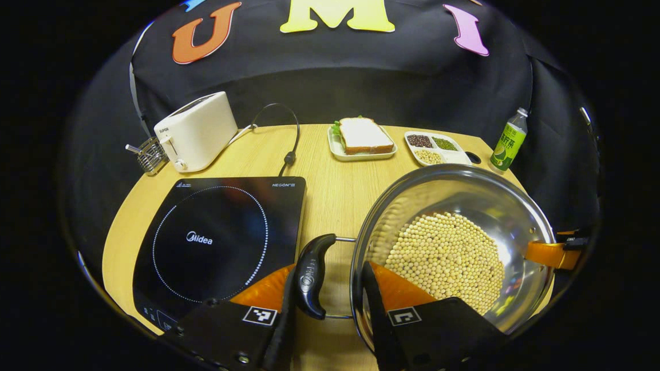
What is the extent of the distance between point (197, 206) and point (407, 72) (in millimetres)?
644

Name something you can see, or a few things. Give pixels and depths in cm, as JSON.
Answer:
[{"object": "induction cooktop", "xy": [214, 236], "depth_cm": 17.9}, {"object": "tray", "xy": [343, 155], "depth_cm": 34.6}, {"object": "pot", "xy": [454, 254], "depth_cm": 17.1}, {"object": "wooden table", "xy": [328, 191], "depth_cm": 29.8}, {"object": "toaster", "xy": [197, 131], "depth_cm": 30.0}]

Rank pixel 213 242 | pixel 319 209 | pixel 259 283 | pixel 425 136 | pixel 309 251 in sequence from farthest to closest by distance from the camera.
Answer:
1. pixel 425 136
2. pixel 319 209
3. pixel 213 242
4. pixel 309 251
5. pixel 259 283

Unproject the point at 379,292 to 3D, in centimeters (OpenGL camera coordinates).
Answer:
(2.9, -7.4, -8.9)

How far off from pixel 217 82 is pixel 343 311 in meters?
0.72

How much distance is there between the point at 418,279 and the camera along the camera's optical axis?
0.16m

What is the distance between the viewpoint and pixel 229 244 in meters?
0.17

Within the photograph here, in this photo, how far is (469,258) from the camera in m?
0.16

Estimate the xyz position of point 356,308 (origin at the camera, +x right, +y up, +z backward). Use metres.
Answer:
(0.017, -0.094, -0.096)

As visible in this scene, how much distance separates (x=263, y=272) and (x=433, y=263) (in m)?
0.19

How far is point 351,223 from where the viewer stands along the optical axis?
0.823 feet

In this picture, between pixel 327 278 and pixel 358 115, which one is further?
pixel 358 115

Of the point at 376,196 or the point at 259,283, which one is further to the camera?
the point at 376,196

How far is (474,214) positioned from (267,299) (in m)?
0.27

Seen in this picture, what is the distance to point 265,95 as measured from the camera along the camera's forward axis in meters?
0.48

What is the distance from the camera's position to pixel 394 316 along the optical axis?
6.1 cm

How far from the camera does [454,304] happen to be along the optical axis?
0.06 m

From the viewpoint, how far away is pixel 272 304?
8.0cm
